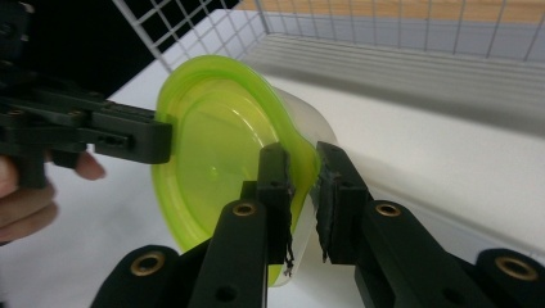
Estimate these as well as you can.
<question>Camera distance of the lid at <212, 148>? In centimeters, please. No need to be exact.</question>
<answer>15 centimeters.</answer>
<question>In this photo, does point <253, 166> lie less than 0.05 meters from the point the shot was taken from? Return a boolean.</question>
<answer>False</answer>
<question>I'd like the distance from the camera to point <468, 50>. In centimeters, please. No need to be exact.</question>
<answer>25 centimeters.</answer>
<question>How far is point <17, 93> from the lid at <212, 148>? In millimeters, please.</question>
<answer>114 millimeters.</answer>
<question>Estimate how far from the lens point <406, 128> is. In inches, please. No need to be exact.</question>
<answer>9 inches.</answer>
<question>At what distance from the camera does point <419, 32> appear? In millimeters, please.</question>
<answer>294 millimeters.</answer>
